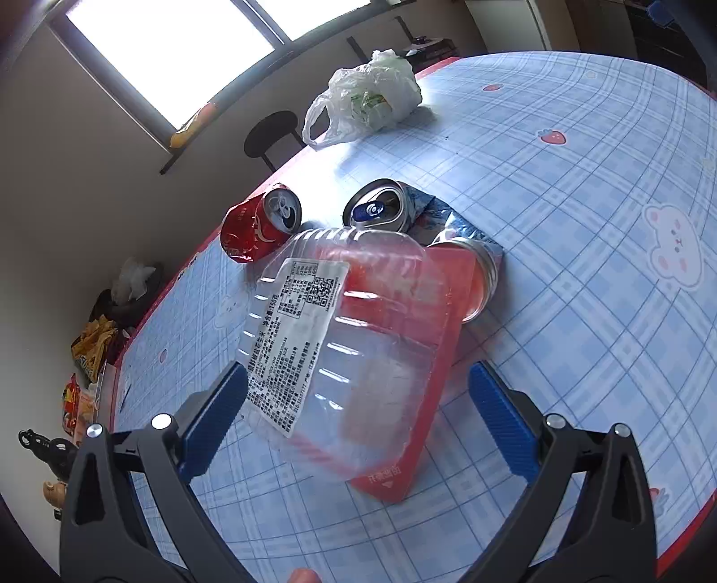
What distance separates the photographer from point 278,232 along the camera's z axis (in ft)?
0.859

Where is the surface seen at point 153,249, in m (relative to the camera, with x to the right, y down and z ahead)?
(-0.954, -0.180, 1.011)

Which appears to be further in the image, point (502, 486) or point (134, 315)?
point (134, 315)

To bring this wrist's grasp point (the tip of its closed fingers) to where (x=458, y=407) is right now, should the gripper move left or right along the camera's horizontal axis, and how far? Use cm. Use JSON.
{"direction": "right", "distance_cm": 4.9}

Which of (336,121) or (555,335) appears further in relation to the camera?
(336,121)

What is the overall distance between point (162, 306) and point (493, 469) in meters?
0.592

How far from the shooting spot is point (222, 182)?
3.417 feet

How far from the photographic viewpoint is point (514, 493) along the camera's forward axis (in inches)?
3.25

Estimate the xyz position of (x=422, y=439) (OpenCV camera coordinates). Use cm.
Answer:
(3.0, 7.1, 11.3)

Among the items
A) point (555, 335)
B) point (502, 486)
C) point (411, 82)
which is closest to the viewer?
point (502, 486)

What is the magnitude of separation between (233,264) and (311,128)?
1055mm

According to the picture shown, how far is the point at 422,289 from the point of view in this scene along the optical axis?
129mm

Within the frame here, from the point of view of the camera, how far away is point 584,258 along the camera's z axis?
4.65 inches

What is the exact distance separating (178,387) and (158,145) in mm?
1089

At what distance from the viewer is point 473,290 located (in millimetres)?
134

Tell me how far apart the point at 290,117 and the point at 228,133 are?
1.010ft

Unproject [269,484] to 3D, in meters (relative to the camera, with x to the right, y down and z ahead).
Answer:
(-0.062, 0.135, 0.147)

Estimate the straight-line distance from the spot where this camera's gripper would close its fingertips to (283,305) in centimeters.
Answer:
4.6

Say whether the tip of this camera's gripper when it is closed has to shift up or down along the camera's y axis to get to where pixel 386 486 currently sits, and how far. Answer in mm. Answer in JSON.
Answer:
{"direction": "down", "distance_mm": 65}

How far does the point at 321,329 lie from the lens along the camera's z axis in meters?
0.114

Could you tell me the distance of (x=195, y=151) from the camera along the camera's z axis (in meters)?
0.908

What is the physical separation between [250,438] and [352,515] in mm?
102

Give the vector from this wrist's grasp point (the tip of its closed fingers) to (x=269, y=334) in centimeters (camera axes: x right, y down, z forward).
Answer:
(-4.5, -1.2, 0.1)

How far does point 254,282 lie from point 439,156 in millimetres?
231

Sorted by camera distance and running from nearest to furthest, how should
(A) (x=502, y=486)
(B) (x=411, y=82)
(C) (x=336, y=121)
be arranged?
(A) (x=502, y=486) → (B) (x=411, y=82) → (C) (x=336, y=121)

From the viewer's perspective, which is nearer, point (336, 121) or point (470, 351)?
point (470, 351)

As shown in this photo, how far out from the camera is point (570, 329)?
10.7 centimetres
